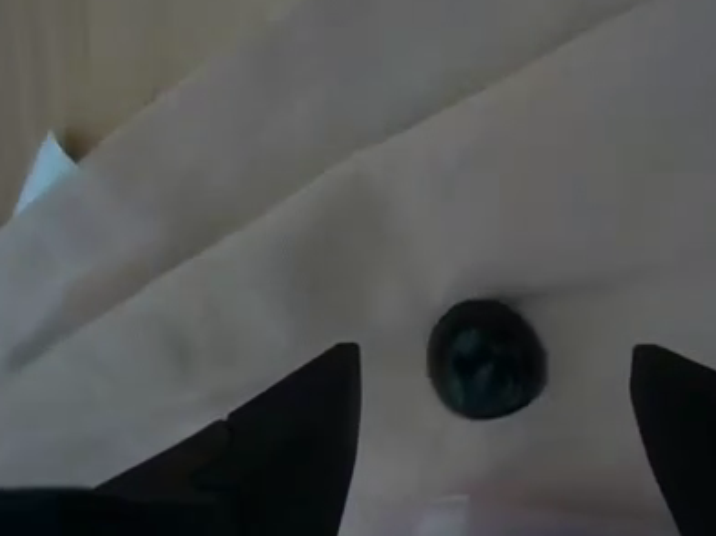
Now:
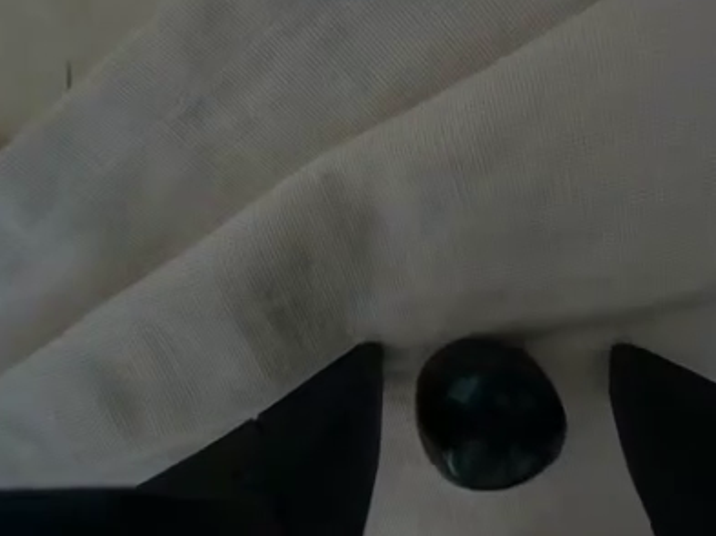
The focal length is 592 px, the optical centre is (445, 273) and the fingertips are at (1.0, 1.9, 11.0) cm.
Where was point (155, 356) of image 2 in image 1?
[207, 314]
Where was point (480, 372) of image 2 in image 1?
[479, 327]
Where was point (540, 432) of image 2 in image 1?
[527, 374]
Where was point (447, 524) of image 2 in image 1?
[447, 449]
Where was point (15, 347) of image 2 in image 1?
[93, 307]
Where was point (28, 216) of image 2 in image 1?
[111, 205]
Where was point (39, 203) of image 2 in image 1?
[120, 195]
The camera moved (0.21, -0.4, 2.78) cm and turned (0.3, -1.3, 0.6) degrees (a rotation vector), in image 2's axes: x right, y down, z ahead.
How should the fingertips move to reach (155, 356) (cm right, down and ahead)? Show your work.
Same point in image 1: (207, 314)
Lens distortion: small
With the camera's turn undone = (207, 314) rotated by (-0.3, 1.3, -0.6) degrees = (223, 319)
Shift in x = 223 − 155 = 68 px
Pixels from centre = 223 − 445 = -222 px
Depth = (focal length × move right − pixels from centre × move ahead) / shift = (592 × 0.21 − (-222) × 2.78) / 68 = (124.32 − (-617.16)) / 68 = 741.48 / 68 = 10.9 cm
Right of the camera = (x − centre x) × depth / focal length = (155 − 445) × 10.9 / 592 = -5.3 cm
Down from the camera = (y − centre y) × depth / focal length = (356 − 273) × 10.9 / 592 = 1.5 cm
Offset = (right, down, depth) − fingertips = (-5.3, 1.5, 10.9) − (1.0, 1.9, 11.0) = (-6.3, -0.4, -0.1) cm
Between the fingers? no
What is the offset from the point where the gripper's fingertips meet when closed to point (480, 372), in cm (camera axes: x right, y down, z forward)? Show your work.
Same point in image 1: (479, 327)
Lens distortion: small
With the camera's turn undone = (479, 327) rotated by (-0.3, 1.3, -0.6) degrees = (493, 330)
Shift in y = 330 − 372 = -42 px
Pixels from centre = 330 − 273 = 57 px
Depth = (focal length × move down − pixels from centre × move ahead) / shift = (592 × (-0.4) − 57 × 2.78) / (-42) = (-236.8 − 158.46) / (-42) = -395.26 / (-42) = 9.4 cm
Right of the camera = (x − centre x) × depth / focal length = (480 − 445) × 9.4 / 592 = 0.6 cm
Down from the camera = (y − centre y) × depth / focal length = (372 − 273) × 9.4 / 592 = 1.6 cm
Offset = (right, down, depth) − fingertips = (0.6, 1.6, 9.4) − (1.0, 1.9, 11.0) = (-0.4, -0.3, -1.6) cm
Between the fingers? yes
